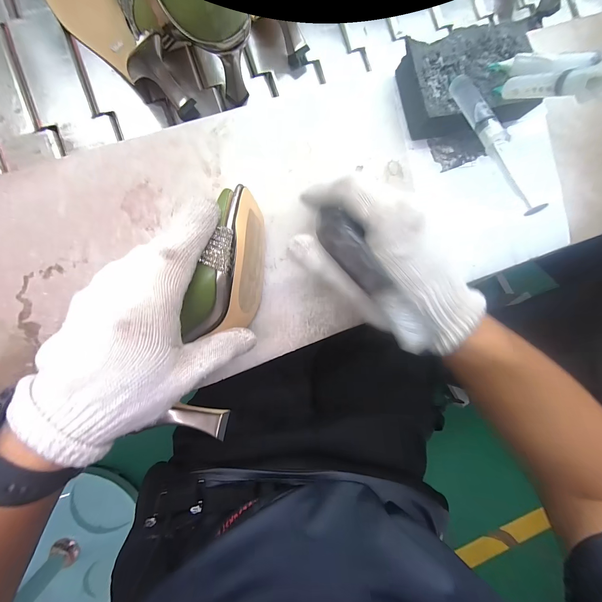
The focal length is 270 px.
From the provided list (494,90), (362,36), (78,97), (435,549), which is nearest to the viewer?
(435,549)

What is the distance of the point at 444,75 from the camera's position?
10.31 inches

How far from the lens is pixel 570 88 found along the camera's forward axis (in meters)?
0.198

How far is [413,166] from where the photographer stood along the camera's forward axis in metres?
0.289

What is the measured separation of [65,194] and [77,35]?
0.214 meters

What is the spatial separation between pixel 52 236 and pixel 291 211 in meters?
0.228

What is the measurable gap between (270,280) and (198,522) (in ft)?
0.961

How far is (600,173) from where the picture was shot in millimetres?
325

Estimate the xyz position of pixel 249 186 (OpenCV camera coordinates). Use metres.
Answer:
(-0.053, -0.117, 0.274)

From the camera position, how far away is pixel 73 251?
25.3 centimetres

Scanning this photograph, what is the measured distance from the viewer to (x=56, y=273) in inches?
9.84

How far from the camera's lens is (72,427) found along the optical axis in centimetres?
15.2

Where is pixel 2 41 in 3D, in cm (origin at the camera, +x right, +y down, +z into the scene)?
(-33.8, -29.3, 30.2)

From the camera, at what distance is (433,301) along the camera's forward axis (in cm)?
18.8

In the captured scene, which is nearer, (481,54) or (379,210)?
(379,210)

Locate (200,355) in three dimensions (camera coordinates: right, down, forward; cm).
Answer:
(-7.3, 3.9, 19.3)

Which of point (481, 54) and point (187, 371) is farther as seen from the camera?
point (481, 54)

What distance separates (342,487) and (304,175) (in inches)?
14.36

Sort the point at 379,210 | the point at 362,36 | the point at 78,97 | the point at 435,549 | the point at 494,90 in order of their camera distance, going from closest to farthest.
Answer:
the point at 379,210 < the point at 435,549 < the point at 494,90 < the point at 78,97 < the point at 362,36

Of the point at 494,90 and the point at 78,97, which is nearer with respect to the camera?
the point at 494,90

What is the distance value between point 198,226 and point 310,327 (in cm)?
14.8

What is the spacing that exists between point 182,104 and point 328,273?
266mm

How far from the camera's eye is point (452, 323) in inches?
7.51
